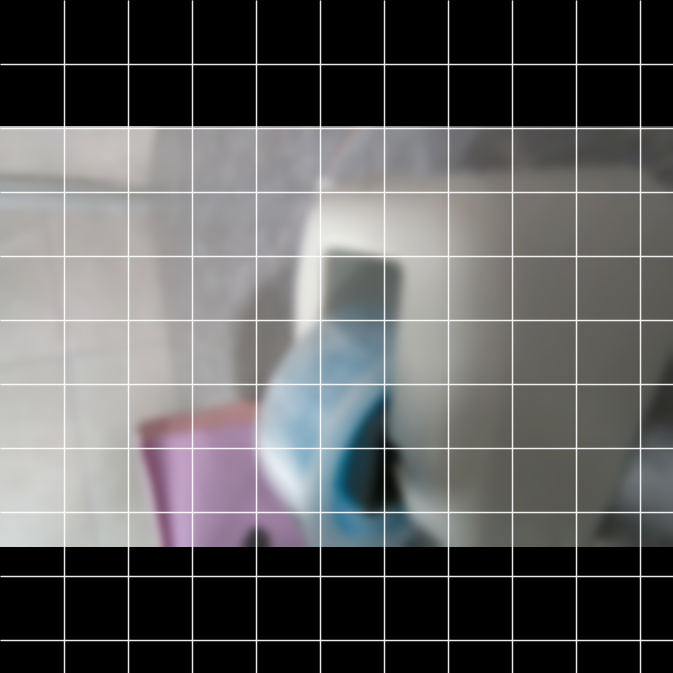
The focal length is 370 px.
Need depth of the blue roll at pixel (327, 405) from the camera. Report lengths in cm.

about 5.9 cm

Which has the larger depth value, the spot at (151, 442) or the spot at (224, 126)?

the spot at (224, 126)

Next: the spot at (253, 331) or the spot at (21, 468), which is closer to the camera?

the spot at (253, 331)

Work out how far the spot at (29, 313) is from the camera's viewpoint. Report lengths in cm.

about 65.5 cm

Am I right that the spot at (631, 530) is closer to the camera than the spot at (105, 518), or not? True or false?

true

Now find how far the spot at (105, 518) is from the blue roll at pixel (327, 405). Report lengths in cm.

about 85.8 cm

